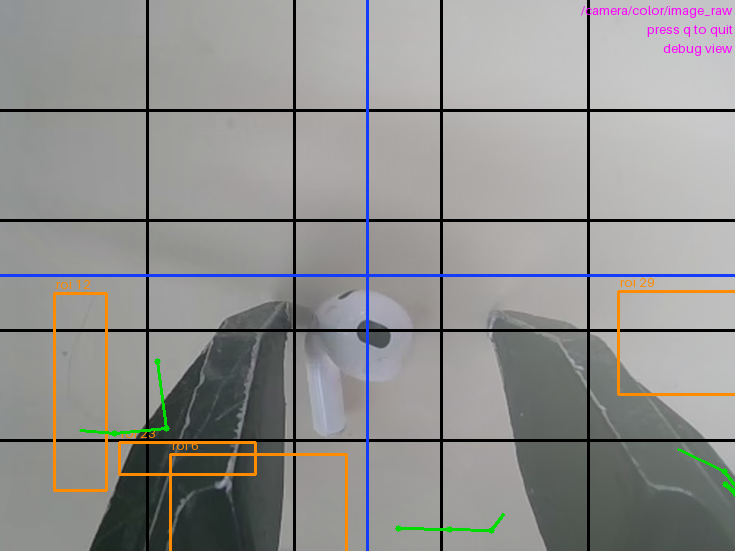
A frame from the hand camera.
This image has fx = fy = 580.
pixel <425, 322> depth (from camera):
11 centimetres
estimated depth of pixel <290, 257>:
11 centimetres
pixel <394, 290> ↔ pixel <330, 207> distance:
2 centimetres
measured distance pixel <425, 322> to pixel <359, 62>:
5 centimetres
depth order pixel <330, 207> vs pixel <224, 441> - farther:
pixel <330, 207>
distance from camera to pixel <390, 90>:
10 centimetres
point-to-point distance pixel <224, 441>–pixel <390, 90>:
6 centimetres
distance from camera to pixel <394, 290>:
11 centimetres
